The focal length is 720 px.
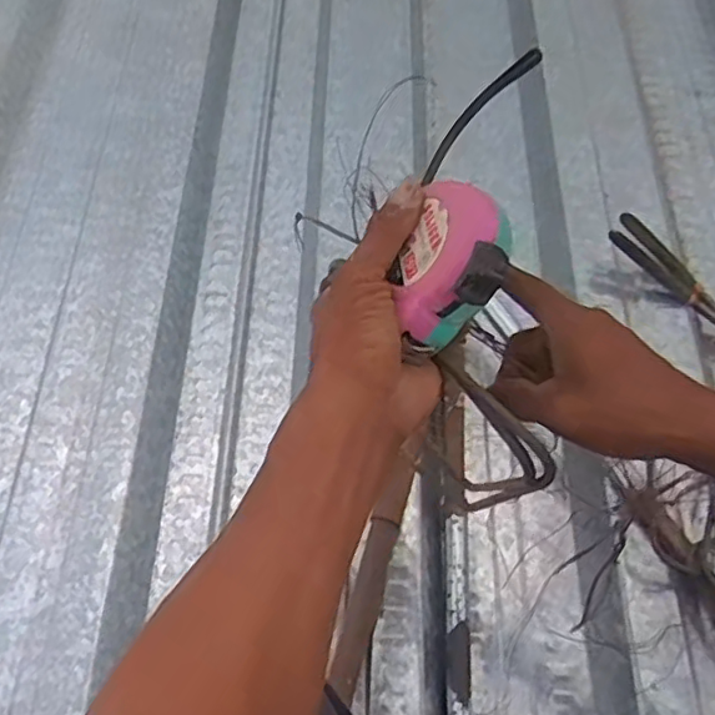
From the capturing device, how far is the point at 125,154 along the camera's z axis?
1055mm

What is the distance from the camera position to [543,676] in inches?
28.76

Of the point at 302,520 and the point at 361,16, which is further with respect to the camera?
the point at 361,16

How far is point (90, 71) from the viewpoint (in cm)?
119.2

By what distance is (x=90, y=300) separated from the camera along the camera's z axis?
0.92 meters

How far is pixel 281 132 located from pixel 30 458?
2.092 feet

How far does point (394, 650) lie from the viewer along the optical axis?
27.58 inches

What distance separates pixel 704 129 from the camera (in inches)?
44.62

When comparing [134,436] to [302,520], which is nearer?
[302,520]

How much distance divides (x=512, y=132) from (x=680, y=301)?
0.40 meters

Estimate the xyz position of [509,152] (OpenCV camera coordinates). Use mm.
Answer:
(230, -310, 1126)

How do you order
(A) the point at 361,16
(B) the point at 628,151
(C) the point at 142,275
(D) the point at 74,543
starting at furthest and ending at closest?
(A) the point at 361,16
(B) the point at 628,151
(C) the point at 142,275
(D) the point at 74,543

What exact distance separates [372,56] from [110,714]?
41.72 inches

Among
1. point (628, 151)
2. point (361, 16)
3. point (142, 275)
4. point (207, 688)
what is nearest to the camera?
point (207, 688)

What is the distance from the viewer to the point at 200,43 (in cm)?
118.5

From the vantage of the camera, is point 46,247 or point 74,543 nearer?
point 74,543

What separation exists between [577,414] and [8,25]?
125.5 centimetres

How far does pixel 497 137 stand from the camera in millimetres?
1162

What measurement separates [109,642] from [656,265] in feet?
2.50

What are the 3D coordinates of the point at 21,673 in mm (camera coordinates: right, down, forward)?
(-334, 314, 690)

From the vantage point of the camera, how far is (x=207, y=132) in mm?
1111

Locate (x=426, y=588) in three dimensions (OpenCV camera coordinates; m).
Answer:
(0.070, 0.238, 0.741)

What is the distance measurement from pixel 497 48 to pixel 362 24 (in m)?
0.23
